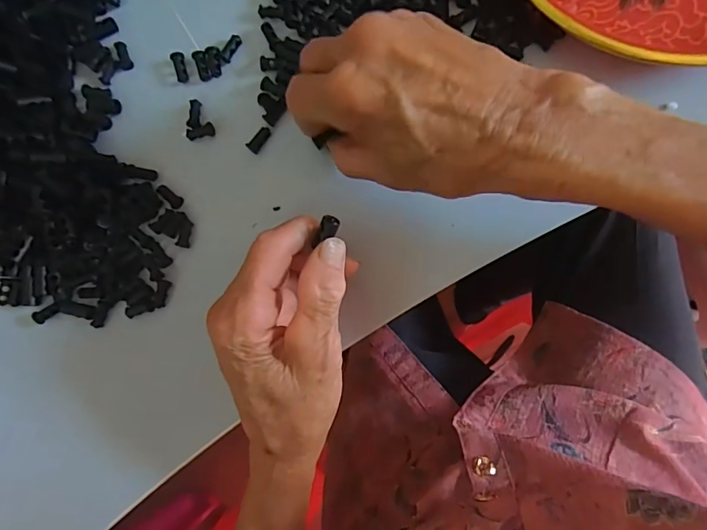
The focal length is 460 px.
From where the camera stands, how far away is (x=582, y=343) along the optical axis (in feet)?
1.367

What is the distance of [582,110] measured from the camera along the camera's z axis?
0.582 feet

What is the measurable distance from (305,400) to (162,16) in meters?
0.248

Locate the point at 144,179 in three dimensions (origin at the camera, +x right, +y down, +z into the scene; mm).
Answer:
(-125, -50, 279)

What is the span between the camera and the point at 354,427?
16.94 inches

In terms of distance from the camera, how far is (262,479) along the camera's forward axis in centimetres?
22.8

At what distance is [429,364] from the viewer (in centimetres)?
46.1

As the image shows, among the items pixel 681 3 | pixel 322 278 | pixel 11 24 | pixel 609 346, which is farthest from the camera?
pixel 609 346

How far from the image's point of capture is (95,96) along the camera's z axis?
287 mm

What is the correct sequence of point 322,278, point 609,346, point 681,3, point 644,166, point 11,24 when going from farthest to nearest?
point 609,346 → point 11,24 → point 681,3 → point 322,278 → point 644,166

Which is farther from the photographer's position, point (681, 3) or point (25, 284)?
point (25, 284)

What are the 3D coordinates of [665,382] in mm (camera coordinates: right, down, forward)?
(268, 102, 379)

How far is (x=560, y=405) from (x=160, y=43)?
399mm

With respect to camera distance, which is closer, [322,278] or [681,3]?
[322,278]

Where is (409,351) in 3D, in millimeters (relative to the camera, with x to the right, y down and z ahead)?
(59, 91, 468)

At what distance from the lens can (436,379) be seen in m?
0.434

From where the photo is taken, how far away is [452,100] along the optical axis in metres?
0.183

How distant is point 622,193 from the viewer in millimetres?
173

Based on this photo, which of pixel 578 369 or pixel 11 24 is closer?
pixel 11 24

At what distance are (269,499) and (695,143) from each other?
0.812 feet

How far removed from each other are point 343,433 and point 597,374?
0.239m

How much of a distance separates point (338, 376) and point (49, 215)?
192 mm

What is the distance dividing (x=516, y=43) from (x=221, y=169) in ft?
0.602
